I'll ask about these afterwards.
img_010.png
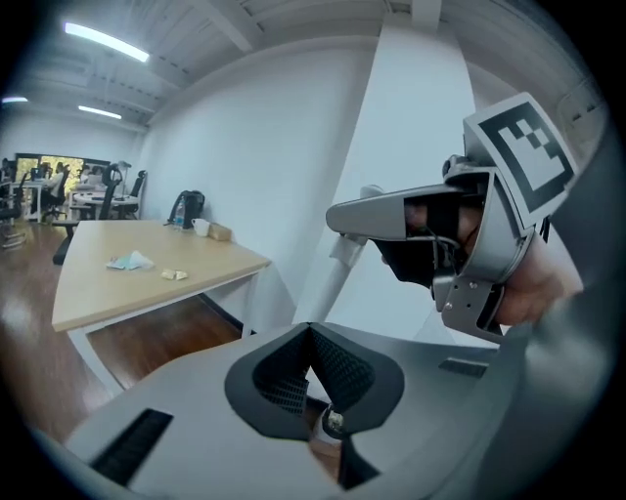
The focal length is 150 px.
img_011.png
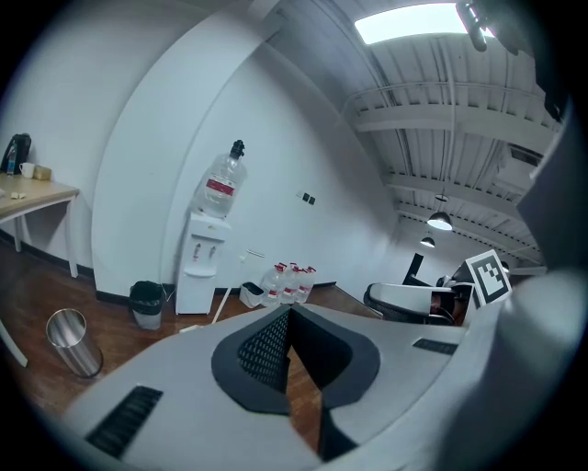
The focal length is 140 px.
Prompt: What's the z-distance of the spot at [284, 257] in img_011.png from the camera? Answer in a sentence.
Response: The spot at [284, 257] in img_011.png sits about 1.782 m away.

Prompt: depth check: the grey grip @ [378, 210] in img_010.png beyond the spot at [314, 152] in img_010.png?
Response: No

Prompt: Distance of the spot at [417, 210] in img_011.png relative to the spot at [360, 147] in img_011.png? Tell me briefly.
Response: Close to 3.893 m.

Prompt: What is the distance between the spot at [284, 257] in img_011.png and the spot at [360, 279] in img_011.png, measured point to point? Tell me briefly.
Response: Best guess: 3.568 m.

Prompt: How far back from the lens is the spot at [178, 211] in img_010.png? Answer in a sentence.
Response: The depth is 0.847 m.

